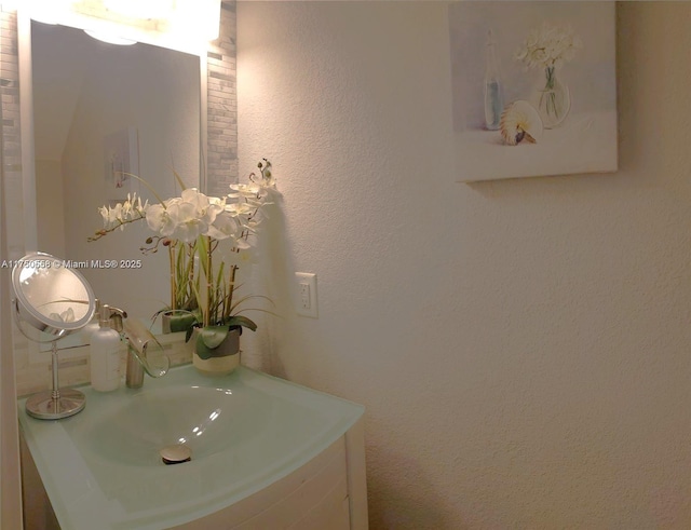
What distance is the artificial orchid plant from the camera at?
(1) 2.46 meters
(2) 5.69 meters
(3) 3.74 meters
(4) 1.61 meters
4
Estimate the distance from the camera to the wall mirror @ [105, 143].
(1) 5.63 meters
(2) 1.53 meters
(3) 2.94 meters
2
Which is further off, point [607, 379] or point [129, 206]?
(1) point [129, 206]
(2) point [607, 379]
1
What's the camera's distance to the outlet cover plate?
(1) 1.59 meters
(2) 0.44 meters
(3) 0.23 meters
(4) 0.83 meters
1
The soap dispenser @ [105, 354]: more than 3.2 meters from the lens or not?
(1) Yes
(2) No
2
